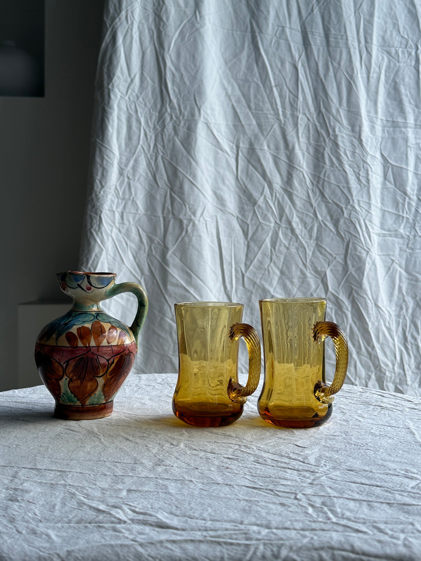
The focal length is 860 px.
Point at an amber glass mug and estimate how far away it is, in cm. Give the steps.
Position in the image: (299, 361)
Opposite edges: (298, 298), (299, 427)
Size in the image = sqrt((299 - 298)^2 + (427 - 298)^2) = 129 px
Physical size: about 13.0 cm
Depth = focal length * physical size / size in the image = 860 * 13.0 / 129 = 86.7 cm
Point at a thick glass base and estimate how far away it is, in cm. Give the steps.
Position in the image: (296, 419)
Opposite edges: (264, 420), (329, 417)
Size in the image = sqrt((329 - 264)^2 + (420 - 417)^2) = 65 px
Physical size: about 6.6 cm
Depth = focal length * physical size / size in the image = 860 * 6.6 / 65 = 87.3 cm
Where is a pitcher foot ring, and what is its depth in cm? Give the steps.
Position in the image: (83, 411)
Opposite edges: (54, 413), (112, 410)
Size in the image = sqrt((112 - 54)^2 + (413 - 410)^2) = 58 px
Physical size: about 6.2 cm
Depth = focal length * physical size / size in the image = 860 * 6.2 / 58 = 91.9 cm
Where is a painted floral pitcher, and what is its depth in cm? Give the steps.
Position in the image: (88, 346)
Opposite edges: (73, 419), (104, 273)
Size in the image = sqrt((104 - 73)^2 + (419 - 273)^2) = 149 px
Physical size: about 15.6 cm
Depth = focal length * physical size / size in the image = 860 * 15.6 / 149 = 90.0 cm
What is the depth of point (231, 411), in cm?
88.4
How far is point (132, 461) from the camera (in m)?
0.780
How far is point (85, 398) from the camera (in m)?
0.898
